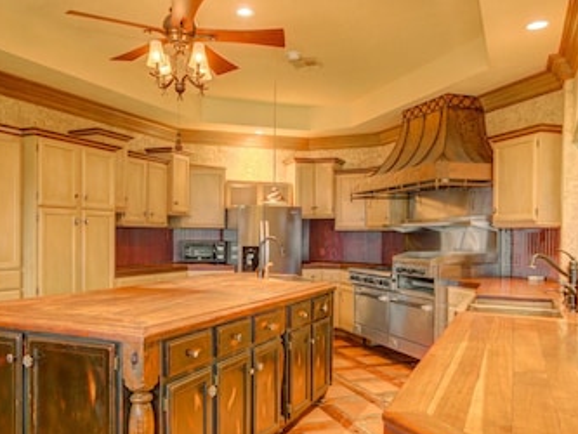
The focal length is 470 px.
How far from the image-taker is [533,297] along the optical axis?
2.98 m

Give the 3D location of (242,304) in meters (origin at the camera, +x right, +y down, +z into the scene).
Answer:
(-0.24, 0.45, 2.35)

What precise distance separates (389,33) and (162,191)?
3.00 metres

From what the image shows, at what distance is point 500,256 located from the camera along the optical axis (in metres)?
4.49

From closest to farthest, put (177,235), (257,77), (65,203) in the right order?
(65,203) → (257,77) → (177,235)

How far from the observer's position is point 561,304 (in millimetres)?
2714

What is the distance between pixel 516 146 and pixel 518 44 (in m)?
0.90

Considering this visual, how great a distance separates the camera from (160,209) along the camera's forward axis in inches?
215

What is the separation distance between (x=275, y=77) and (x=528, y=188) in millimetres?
2735

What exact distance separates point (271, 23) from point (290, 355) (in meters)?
2.57

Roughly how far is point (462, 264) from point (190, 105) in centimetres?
356

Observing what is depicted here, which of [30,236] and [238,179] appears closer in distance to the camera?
[30,236]

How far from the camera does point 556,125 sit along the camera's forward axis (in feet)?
12.8

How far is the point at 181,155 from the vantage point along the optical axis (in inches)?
221

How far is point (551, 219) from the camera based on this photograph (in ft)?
12.8

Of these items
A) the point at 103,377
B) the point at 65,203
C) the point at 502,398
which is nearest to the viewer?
the point at 502,398

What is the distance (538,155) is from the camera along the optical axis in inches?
153

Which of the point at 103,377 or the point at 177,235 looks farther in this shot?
the point at 177,235

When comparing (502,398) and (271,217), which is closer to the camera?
(502,398)

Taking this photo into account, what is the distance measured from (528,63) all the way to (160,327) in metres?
3.60

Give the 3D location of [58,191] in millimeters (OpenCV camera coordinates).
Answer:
(-1922, -200, 3911)

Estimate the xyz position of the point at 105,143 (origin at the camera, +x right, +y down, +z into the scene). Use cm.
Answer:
(-173, -68, 446)

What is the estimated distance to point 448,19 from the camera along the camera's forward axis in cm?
373
